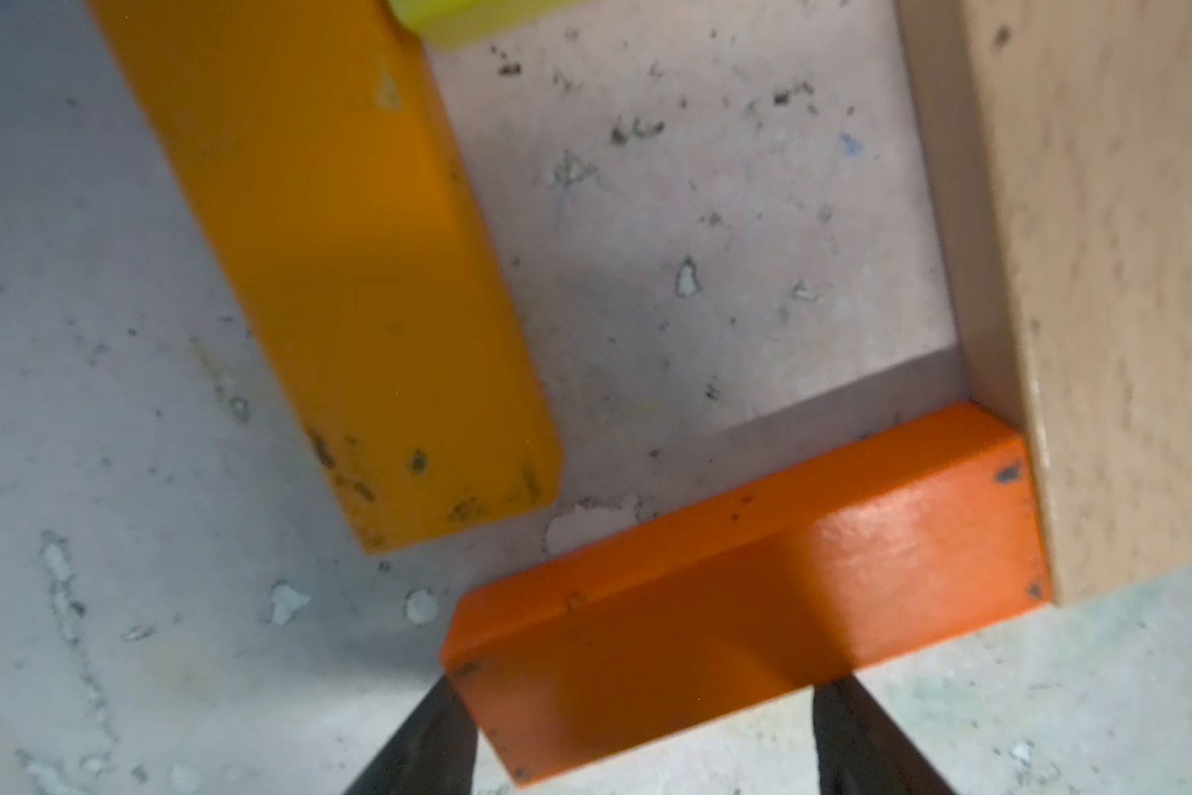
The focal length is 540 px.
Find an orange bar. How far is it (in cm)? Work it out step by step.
Pixel: (768, 583)
Edge pixels: (464, 696), (1035, 493)
Size in pixels = √((1035 − 464)² + (696 − 493)²) = 606 px
True size ≈ 8.7 cm
Depth = focal length × true size / size in pixels = 540 × 8.7 / 606 = 7.8 cm
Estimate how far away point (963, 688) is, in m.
0.10
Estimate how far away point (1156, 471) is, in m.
0.08
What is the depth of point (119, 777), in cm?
10.4
